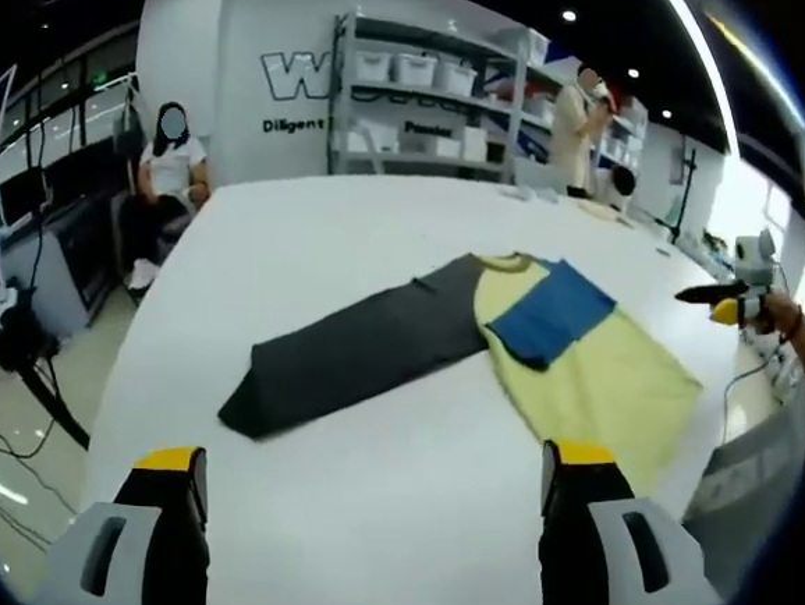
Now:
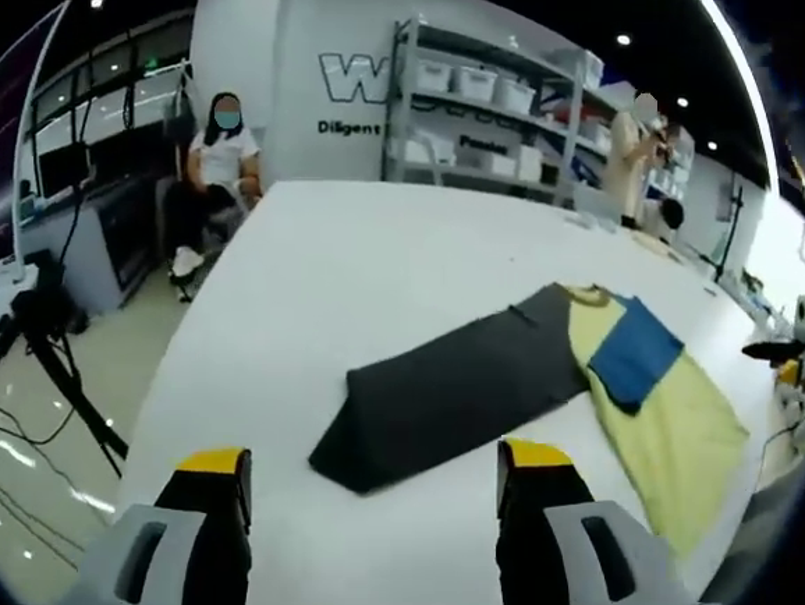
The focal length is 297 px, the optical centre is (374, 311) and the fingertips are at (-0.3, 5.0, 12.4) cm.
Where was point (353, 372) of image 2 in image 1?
[257, 346]
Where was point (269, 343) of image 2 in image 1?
[198, 331]
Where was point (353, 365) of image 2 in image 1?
[258, 341]
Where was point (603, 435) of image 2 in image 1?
[501, 389]
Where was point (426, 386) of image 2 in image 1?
[319, 352]
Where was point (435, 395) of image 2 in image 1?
[326, 359]
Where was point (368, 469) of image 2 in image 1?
[265, 420]
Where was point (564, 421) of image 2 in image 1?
[457, 378]
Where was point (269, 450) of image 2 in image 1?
[192, 414]
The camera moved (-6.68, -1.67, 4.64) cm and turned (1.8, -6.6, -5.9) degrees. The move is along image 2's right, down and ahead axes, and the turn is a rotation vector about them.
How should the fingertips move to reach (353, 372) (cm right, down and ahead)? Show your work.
Same point in image 1: (257, 346)
Lens distortion: too large to triangulate
Estimated depth ≈ 23.8 cm
Right of the camera ≈ -1.8 cm
Down from the camera ≈ 5.0 cm
From the fingertips = (right, down, depth) - fingertips = (-1.8, 5.0, 23.8) - (-0.3, 5.0, 12.4) = (-1.5, 0.0, 11.4) cm
Between the fingers? no
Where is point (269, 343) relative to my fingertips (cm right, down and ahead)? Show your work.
Same point in image 1: (198, 331)
Lens distortion: too large to triangulate
Estimated depth ≈ 26.6 cm
Right of the camera ≈ -9.9 cm
Down from the camera ≈ 3.0 cm
From the fingertips = (right, down, depth) - fingertips = (-9.9, 3.0, 26.6) - (-0.3, 5.0, 12.4) = (-9.6, -2.0, 14.2) cm
Between the fingers? no
